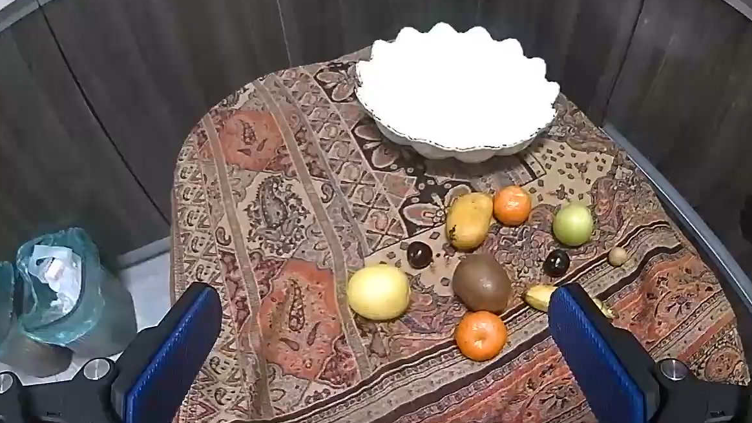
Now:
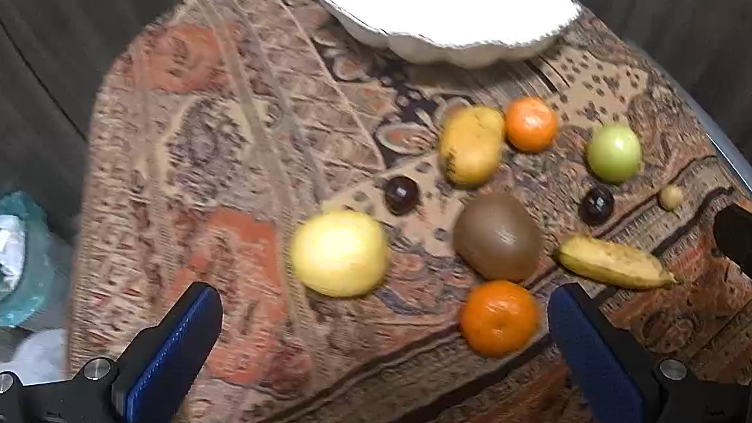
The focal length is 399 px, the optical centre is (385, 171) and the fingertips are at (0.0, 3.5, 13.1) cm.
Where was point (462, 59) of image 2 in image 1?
[465, 157]
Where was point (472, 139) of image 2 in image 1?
[468, 217]
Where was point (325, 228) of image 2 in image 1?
[367, 275]
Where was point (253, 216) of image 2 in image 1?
[316, 266]
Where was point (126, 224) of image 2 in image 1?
[215, 267]
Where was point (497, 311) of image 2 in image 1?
[479, 329]
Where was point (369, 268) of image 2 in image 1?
[397, 302]
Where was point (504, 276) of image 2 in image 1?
[486, 309]
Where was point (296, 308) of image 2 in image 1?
[347, 327]
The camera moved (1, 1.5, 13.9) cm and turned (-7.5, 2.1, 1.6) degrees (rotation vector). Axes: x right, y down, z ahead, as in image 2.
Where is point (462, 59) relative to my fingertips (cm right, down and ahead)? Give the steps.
Same point in image 1: (465, 157)
Lens distortion: too large to triangulate
Estimated depth ≈ 32.2 cm
Right of the camera ≈ 6.5 cm
Down from the camera ≈ -9.5 cm
From the fingertips = (right, down, depth) - fingertips = (6.5, -9.5, 32.2) - (0.0, 3.5, 13.1) = (6.5, -13.0, 19.1) cm
Is that point where the fingertips would close? no
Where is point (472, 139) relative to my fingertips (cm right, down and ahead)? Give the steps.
Same point in image 1: (468, 217)
Lens distortion: too large to triangulate
Estimated depth ≈ 28.5 cm
Right of the camera = (x - centre x) × depth / focal length = (472 - 385) × 28.5 / 399 = 6.2 cm
Down from the camera = (y - centre y) × depth / focal length = (139 - 171) × 28.5 / 399 = -2.3 cm
From the fingertips = (right, down, depth) - fingertips = (6.2, -2.3, 28.5) - (0.0, 3.5, 13.1) = (6.2, -5.8, 15.4) cm
Is that point where the fingertips would close? no
